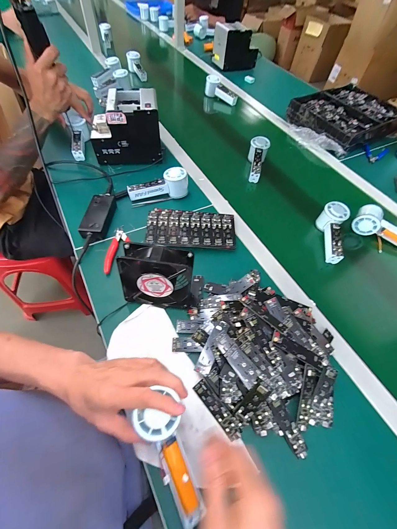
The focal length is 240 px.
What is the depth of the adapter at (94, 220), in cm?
53.9
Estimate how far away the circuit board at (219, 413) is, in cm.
35.3
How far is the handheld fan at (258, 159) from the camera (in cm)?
70.4
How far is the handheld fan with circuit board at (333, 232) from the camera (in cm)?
56.1
